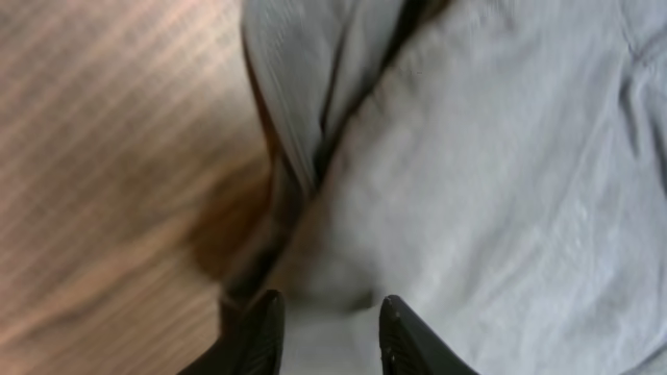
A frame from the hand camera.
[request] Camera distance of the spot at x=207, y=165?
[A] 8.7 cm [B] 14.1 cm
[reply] [B] 14.1 cm
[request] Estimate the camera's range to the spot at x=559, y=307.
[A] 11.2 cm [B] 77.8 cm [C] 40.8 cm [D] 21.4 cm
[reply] [D] 21.4 cm
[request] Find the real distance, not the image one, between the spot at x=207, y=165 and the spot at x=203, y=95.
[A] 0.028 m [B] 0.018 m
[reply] [A] 0.028 m
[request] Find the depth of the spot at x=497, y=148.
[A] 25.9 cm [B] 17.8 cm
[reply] [B] 17.8 cm
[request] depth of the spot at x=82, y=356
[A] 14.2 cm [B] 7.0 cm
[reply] [A] 14.2 cm
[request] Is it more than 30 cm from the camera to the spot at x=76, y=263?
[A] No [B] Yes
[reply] [A] No
